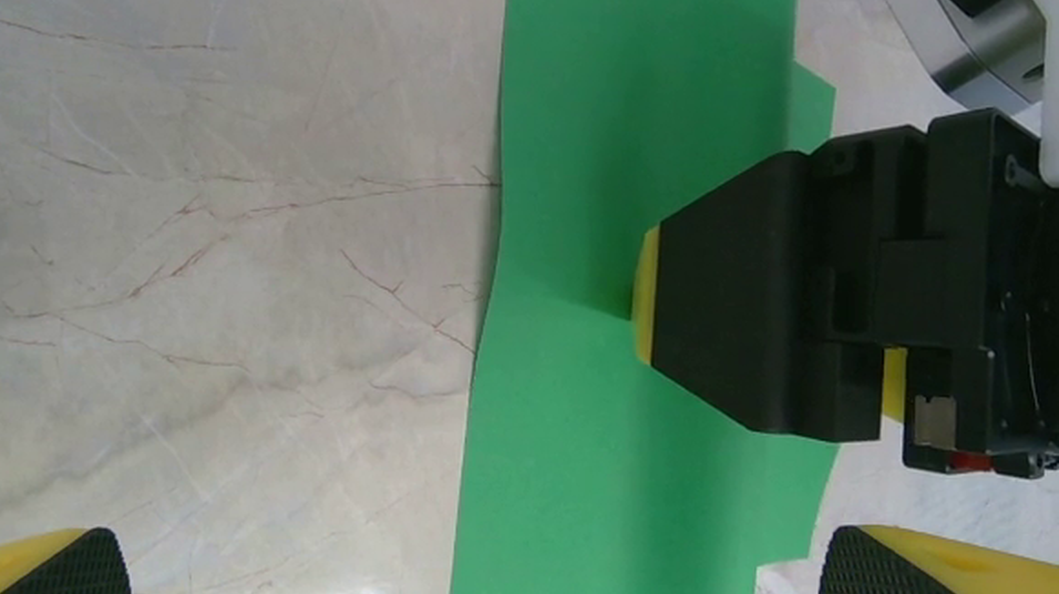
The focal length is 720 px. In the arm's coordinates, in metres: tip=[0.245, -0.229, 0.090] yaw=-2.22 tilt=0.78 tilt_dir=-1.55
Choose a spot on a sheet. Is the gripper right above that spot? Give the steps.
Sheet: pixel (622, 456)
Spot straight below the gripper: (258, 461)
Gap right in the image ≈ 0.111 m
Gap up in the image ≈ -0.015 m
Image right, in the arm's axes = (cos(yaw), sin(yaw)) = (cos(-2.22), sin(-2.22)) = (-0.605, -0.797)
Image up, in the arm's axes = (-sin(yaw), cos(yaw)) = (0.797, -0.605)
Move = gap right * image right + gap up * image up = 0.111 * (-0.605, -0.797) + (-0.015) * (0.797, -0.605) = (-0.079, -0.079) m
Goal = tip + move = (0.245, -0.229) + (-0.079, -0.079) = (0.166, -0.308) m
Distance to move = sqrt((-0.079)^2 + (-0.079)^2) = 0.112 m
Lined up (within 0.02 m)? 0.112 >= 0.02, so no
